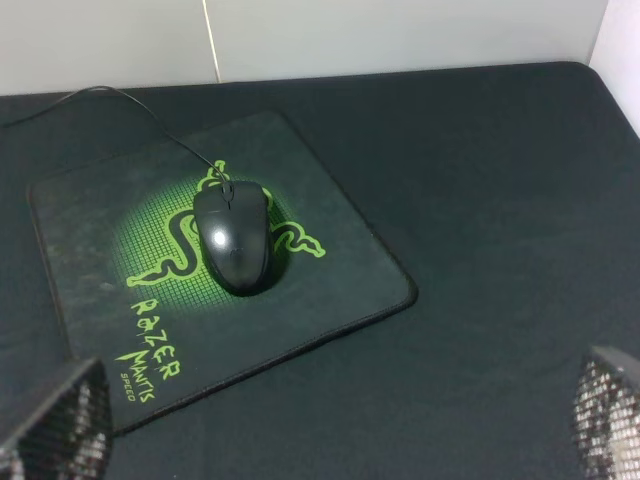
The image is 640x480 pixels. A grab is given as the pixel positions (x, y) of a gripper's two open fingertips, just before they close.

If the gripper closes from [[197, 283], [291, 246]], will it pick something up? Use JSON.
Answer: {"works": true}

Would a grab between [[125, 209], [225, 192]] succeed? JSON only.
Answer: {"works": false, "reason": "finger_hits_object"}

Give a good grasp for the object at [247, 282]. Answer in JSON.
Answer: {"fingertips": [[186, 246], [285, 228]]}

